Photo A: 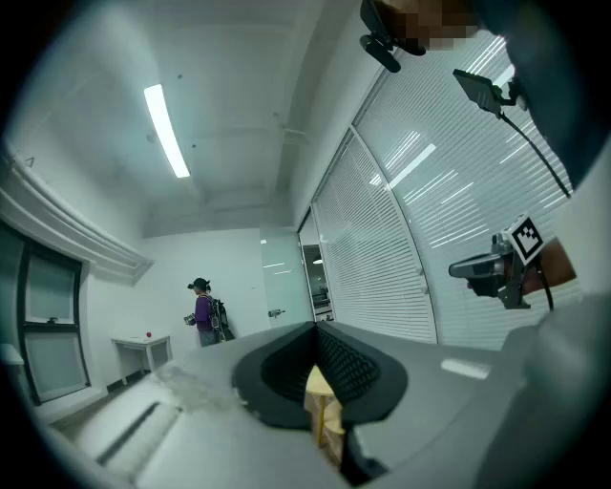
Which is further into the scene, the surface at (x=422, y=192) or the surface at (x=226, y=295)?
The surface at (x=226, y=295)
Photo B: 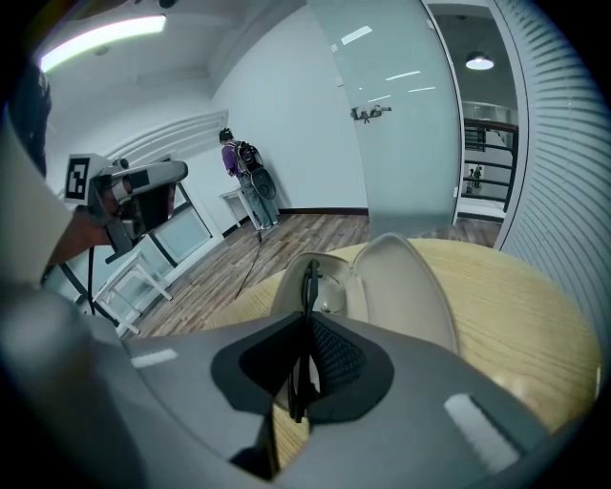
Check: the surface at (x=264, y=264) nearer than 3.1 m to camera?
Yes
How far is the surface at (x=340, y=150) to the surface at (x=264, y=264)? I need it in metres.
Around 1.46 m
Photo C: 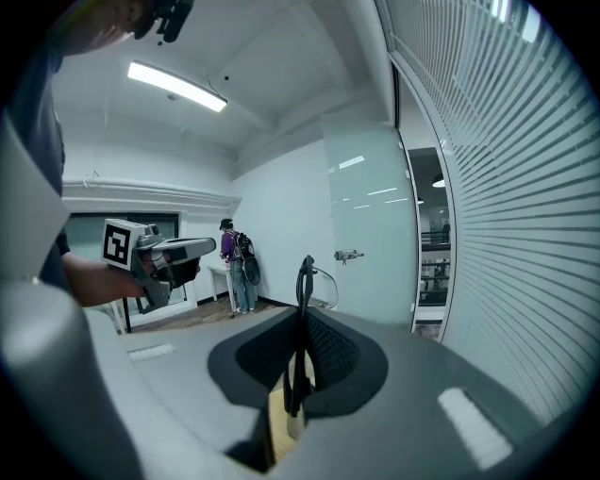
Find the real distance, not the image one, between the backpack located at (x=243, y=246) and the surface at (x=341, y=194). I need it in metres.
Around 1.75 m
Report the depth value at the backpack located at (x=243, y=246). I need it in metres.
Around 2.24 m
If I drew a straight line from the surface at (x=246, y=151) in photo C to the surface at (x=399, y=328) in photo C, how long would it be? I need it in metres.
Around 3.87 m
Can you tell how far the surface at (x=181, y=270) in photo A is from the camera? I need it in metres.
Around 1.96 m
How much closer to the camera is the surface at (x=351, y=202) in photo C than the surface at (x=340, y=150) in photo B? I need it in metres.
0.23 m
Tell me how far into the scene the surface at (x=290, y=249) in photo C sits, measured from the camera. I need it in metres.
Around 2.10 m
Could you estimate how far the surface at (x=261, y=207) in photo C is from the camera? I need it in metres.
Around 2.37 m
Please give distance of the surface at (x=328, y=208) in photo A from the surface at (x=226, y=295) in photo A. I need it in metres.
Around 2.03 m
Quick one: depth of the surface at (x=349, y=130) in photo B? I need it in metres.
Around 1.17 m
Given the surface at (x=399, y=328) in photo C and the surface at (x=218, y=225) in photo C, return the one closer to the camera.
The surface at (x=399, y=328) in photo C
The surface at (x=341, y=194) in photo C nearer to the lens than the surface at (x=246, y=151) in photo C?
Yes
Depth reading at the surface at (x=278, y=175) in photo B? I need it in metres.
Around 2.03 m
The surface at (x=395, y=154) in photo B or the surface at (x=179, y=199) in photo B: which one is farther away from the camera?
The surface at (x=179, y=199) in photo B
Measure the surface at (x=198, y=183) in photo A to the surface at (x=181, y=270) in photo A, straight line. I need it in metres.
Around 1.57 m
